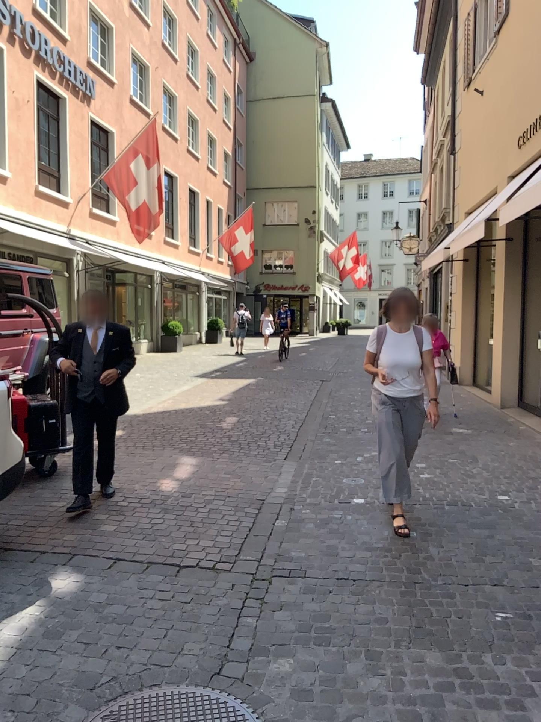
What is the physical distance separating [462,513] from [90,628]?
9.18 ft

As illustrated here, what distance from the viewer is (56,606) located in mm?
3104

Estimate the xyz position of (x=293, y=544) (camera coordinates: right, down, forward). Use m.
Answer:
(0.14, 1.23, 4.00)

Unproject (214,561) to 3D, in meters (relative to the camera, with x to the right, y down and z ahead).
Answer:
(-0.35, 1.24, 3.71)

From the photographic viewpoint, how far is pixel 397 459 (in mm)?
4480

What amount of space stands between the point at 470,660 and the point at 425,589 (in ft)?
2.21

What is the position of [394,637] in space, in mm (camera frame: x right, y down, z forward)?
(581, 1317, 2854)

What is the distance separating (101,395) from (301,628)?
2472 millimetres

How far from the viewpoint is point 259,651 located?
2760 mm

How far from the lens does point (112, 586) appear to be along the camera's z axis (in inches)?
131

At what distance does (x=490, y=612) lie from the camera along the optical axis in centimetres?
307

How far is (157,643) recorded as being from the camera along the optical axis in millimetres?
2799

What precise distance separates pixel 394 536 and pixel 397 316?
1539 mm

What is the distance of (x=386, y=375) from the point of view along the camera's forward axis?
174 inches

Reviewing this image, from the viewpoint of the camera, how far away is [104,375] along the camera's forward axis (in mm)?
4617

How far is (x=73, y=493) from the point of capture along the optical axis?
181 inches
